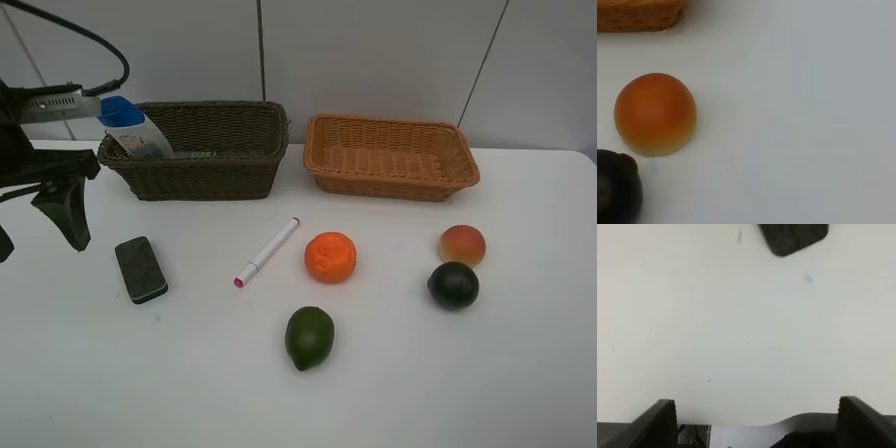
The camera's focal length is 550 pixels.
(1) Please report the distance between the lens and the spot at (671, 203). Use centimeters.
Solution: 42.5
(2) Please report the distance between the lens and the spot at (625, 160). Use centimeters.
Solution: 39.9
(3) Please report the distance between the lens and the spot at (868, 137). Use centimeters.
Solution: 46.4
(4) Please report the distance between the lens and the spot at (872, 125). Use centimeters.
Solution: 47.2
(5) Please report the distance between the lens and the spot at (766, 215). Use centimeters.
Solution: 42.0
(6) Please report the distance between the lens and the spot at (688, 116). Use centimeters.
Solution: 44.2
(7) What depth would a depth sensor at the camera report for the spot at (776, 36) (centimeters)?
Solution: 53.9
